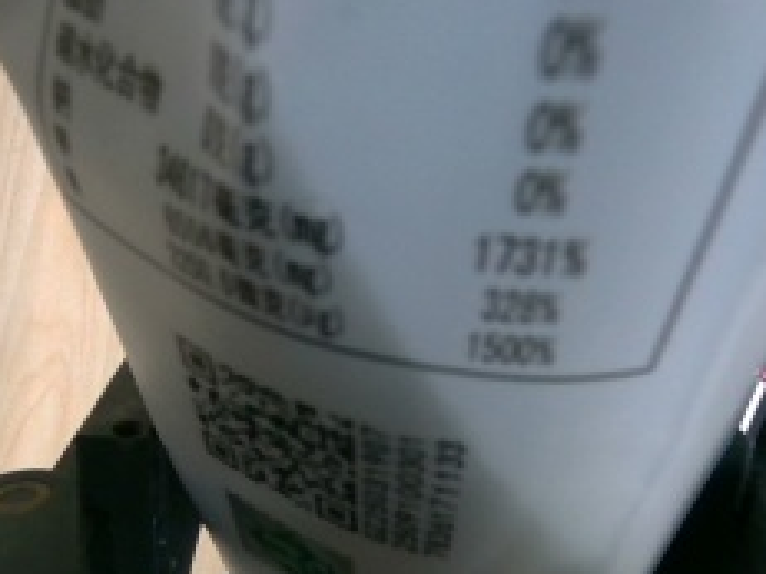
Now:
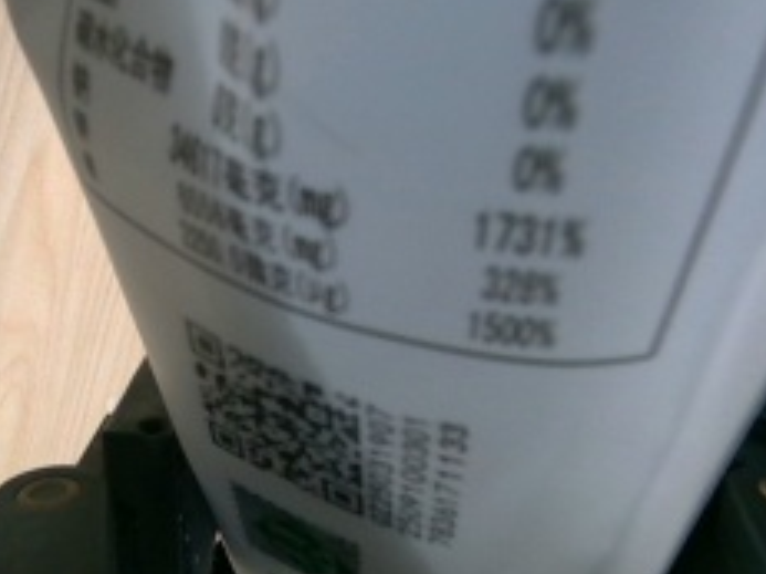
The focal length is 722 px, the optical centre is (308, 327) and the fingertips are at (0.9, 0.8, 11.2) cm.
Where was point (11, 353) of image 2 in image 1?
[46, 351]
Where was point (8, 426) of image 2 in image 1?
[48, 426]
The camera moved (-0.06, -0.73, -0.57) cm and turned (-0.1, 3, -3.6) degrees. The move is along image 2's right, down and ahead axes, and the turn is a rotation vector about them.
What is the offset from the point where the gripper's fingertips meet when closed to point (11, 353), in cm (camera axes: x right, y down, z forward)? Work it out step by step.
Match in image 1: (46, 351)
Lens distortion: small
Corrected for the turn = (46, 351) rotated by (0.1, -3, 3.6) degrees = (1, 332)
Disparity in y = 332 − 353 = -21 px
Pixels from centre = 332 − 327 = 5 px
Depth = (focal length × move down − pixels from centre × move ahead) / disparity = (722 × (-0.73) − 5 × (-0.57)) / (-21) = (-527.06 − (-2.85)) / (-21) = -524.21 / (-21) = 25.0 cm
Right of the camera = (x − centre x) × depth / focal length = (11 − 308) × 25.0 / 722 = -10.3 cm
Down from the camera = (y − centre y) × depth / focal length = (353 − 327) × 25.0 / 722 = 0.9 cm
From the fingertips = (right, down, depth) − fingertips = (-10.3, 0.9, 25.0) − (0.9, 0.8, 11.2) = (-11.2, 0.1, 13.8) cm
Would the fingertips close on that exact spot? no
